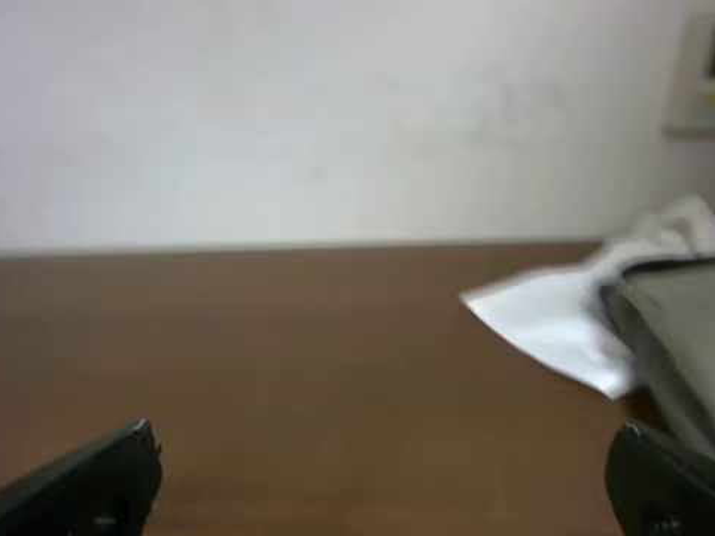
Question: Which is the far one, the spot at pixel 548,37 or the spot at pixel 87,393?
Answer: the spot at pixel 548,37

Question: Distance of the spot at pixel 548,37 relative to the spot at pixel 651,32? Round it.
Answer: 12 cm

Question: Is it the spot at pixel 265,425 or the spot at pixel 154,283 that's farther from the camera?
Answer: the spot at pixel 154,283

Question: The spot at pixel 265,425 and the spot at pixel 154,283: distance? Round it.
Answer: 29 cm

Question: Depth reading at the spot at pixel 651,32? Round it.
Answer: 52 cm

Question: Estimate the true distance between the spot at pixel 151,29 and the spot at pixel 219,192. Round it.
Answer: 20 cm

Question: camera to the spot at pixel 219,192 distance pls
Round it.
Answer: 63 cm

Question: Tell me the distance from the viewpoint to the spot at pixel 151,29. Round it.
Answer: 55 cm

